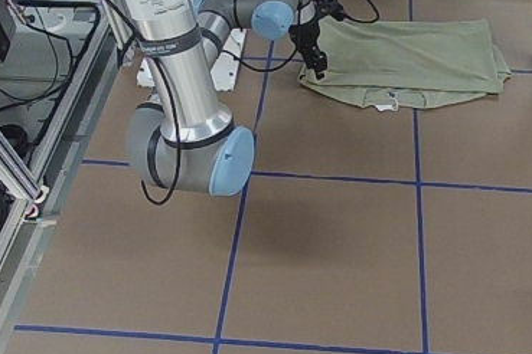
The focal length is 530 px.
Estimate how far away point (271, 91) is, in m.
1.40
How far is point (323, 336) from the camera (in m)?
1.03
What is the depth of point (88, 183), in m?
1.23
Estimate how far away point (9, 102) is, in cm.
236.0
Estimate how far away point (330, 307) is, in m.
1.06
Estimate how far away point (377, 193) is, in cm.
121.6
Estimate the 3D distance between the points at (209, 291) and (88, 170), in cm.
43.9
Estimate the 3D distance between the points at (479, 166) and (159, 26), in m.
0.83
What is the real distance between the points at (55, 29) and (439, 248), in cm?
235.2
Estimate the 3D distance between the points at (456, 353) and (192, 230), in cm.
59.7
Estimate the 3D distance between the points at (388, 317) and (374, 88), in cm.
62.6
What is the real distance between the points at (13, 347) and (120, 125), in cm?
56.8
